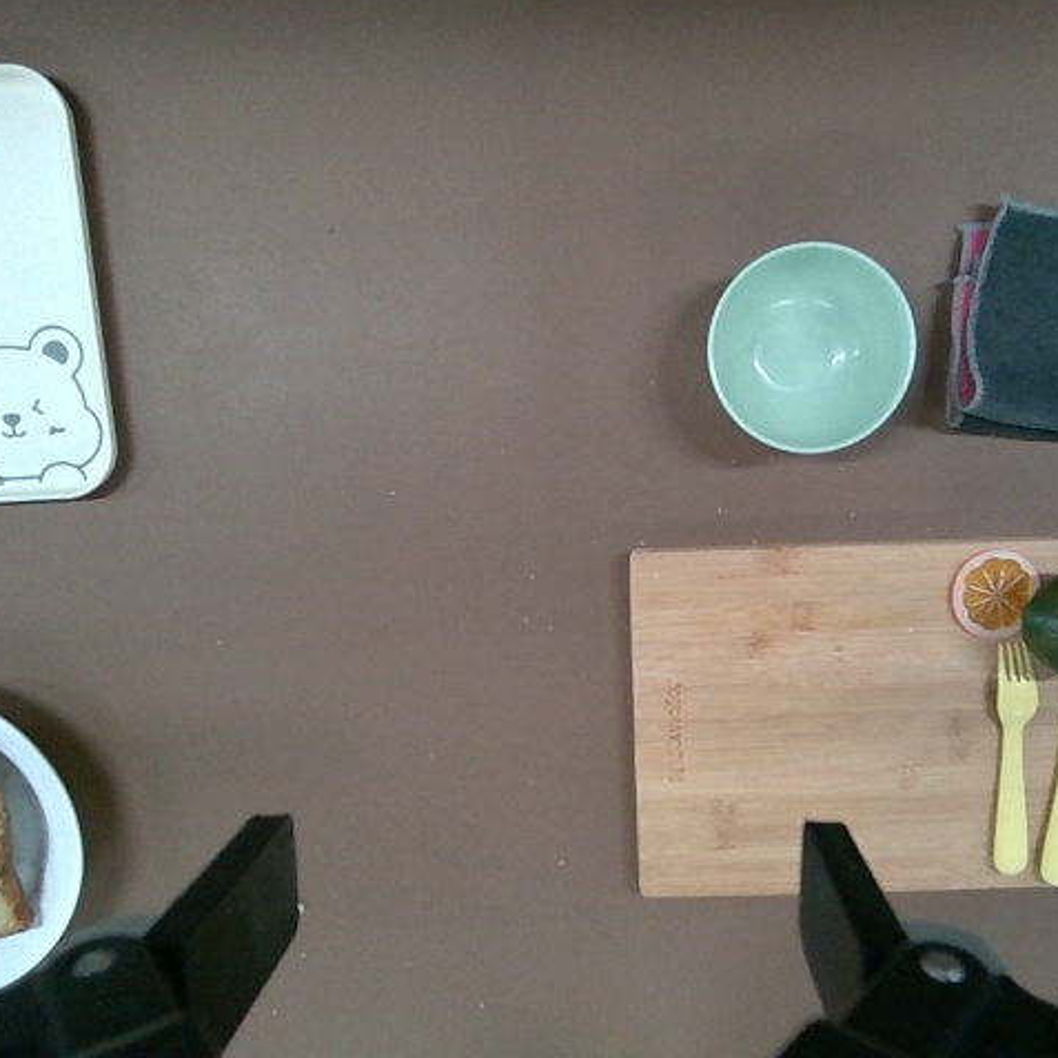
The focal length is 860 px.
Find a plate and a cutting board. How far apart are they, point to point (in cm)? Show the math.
Plate: at (47, 852), depth ≈ 57.7 cm
Cutting board: at (812, 682), depth ≈ 55.9 cm
Offset in the image plane ≈ 52.8 cm
Depth offset = 57.7 - 55.9 = 1.8 cm
Total distance = √(offset in the image plane² + depth offset²) = √(52.8² + 1.8²) = 52.8 cm
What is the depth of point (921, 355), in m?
0.54
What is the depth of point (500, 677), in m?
0.58
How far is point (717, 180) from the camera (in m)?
0.53
